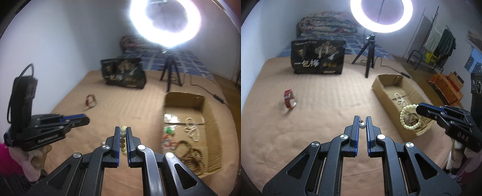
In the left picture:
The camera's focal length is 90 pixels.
How long would a straight line from the box at (186, 98) to the spot at (123, 76) be? Answer in centimetres. No need to be exact.
about 31 centimeters
How long would a straight line from the spot at (144, 128) to the spot at (196, 85) be? Answer in centimetres. No need to be exact.
about 40 centimeters
How long would a straight line from the spot at (119, 165) to the spot at (131, 55) be? Answer in centimetres. No need to be exact.
about 107 centimeters
